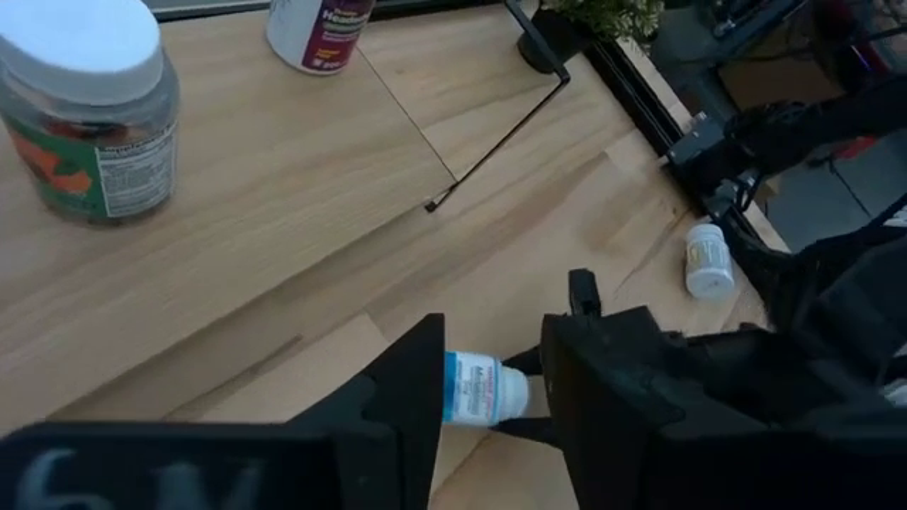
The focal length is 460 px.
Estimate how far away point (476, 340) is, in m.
0.39
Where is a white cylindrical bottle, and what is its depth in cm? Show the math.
Location: (486, 388)
Endpoints: (486, 356), (486, 425)
Size in pixels = 425 − 356 = 69 px
Actual size ≈ 4.7 cm
Distance = focal length × actual size ÷ size in pixels = 460 × 4.7 ÷ 69 = 31.3 cm
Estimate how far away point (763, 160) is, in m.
0.60
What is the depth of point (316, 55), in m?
0.33
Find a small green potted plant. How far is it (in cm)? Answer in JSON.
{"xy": [564, 26], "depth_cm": 55.1}
